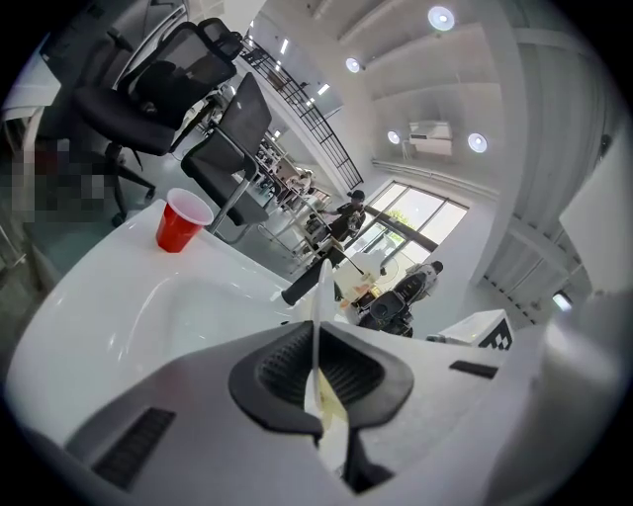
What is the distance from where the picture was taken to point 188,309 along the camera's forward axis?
15.8 cm

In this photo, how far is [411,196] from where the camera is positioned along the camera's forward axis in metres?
4.791

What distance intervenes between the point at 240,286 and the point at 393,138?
6.508 m

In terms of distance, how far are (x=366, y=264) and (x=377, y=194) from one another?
6445 mm

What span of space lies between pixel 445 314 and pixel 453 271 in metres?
1.006

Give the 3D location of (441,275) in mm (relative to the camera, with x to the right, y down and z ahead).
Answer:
(2919, 564, 2807)

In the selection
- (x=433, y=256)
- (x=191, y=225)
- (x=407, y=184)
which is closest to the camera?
(x=191, y=225)

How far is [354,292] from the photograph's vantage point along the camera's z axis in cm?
40.2

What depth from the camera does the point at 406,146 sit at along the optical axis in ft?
14.369

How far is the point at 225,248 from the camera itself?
288mm

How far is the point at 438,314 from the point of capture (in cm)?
249.3

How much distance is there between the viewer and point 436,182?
155.55 inches

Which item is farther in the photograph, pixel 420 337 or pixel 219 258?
pixel 420 337

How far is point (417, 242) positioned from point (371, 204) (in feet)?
9.057

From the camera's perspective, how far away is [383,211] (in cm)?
528.5

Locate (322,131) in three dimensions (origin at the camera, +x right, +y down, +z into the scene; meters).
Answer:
(0.310, -4.380, 4.639)

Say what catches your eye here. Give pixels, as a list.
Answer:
- plate (318, 297)

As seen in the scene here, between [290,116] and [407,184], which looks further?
[407,184]
